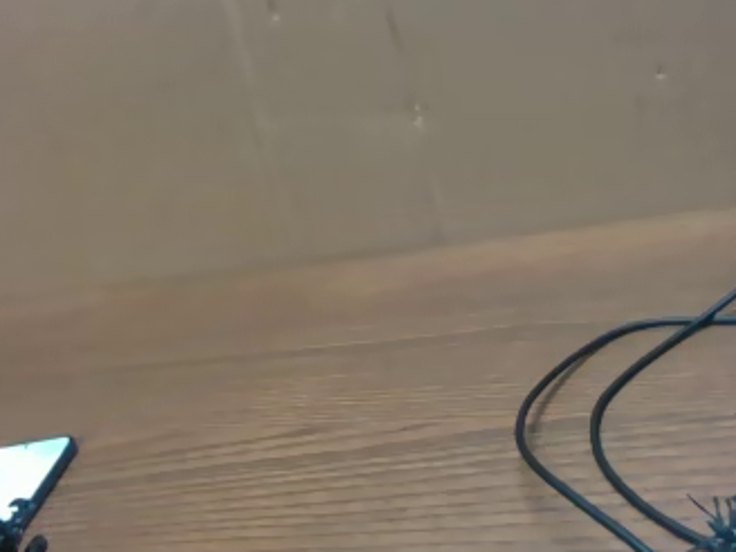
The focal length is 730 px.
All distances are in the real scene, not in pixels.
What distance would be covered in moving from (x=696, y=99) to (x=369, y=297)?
0.941 feet

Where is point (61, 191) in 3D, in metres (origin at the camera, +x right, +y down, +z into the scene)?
(-0.311, -0.085, 0.738)

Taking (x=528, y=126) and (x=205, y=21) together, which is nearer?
(x=528, y=126)

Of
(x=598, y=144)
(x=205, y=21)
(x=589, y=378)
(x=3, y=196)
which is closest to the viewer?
(x=589, y=378)

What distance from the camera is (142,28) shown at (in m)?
0.64

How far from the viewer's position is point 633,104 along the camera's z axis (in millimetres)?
547

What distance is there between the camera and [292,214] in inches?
26.55

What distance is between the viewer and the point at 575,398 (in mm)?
403

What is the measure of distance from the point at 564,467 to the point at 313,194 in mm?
375

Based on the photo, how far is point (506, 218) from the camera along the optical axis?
616 millimetres

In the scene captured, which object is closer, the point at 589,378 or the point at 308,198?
the point at 589,378

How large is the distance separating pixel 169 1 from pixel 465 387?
16.45 inches

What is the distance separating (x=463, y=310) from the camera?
0.53 meters

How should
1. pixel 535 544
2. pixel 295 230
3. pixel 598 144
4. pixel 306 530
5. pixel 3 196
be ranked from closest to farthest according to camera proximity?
pixel 535 544 → pixel 306 530 → pixel 598 144 → pixel 295 230 → pixel 3 196

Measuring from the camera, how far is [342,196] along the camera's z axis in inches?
25.67

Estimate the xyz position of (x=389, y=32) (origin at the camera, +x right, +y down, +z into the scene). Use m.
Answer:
(0.017, -0.193, 0.578)

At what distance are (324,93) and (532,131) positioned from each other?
6.95 inches

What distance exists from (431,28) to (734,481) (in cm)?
39.2

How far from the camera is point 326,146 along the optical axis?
63.6 cm

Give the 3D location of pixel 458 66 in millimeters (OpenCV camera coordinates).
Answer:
(72, -165, 573)

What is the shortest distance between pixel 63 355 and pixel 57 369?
2.9 centimetres

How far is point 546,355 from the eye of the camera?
1.471 feet

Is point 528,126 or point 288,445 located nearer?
point 288,445
